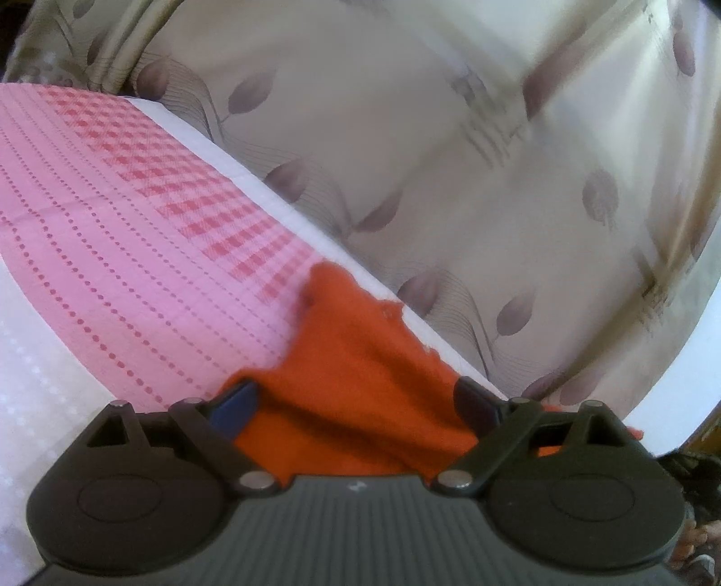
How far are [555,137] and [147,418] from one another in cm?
53.7

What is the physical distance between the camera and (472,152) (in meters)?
0.412

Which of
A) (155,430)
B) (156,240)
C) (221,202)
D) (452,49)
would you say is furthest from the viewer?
(452,49)

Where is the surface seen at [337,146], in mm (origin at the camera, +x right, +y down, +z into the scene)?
(-30, -200, 426)

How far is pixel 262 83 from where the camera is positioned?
39.6 cm

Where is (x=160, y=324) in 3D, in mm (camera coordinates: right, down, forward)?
(-111, 18, 161)

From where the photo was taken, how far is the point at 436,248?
46.2 centimetres

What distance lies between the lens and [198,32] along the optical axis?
361 millimetres

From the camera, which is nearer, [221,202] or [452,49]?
[221,202]

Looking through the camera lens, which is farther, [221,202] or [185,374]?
[221,202]

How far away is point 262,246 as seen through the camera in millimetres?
290

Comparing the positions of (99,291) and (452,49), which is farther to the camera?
(452,49)

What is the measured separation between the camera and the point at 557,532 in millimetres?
37

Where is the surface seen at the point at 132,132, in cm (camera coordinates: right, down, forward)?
(-24.0, -16.9, 26.2)

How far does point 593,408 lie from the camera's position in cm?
7.8

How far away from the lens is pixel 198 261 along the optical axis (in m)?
0.211

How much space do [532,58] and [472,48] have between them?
3.55 inches

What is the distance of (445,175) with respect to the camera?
428mm

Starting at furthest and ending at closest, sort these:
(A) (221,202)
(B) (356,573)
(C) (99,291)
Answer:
(A) (221,202)
(C) (99,291)
(B) (356,573)

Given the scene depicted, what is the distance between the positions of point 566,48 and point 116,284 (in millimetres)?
571

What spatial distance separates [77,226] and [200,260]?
94 millimetres

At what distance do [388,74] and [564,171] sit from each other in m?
0.291

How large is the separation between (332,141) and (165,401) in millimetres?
392
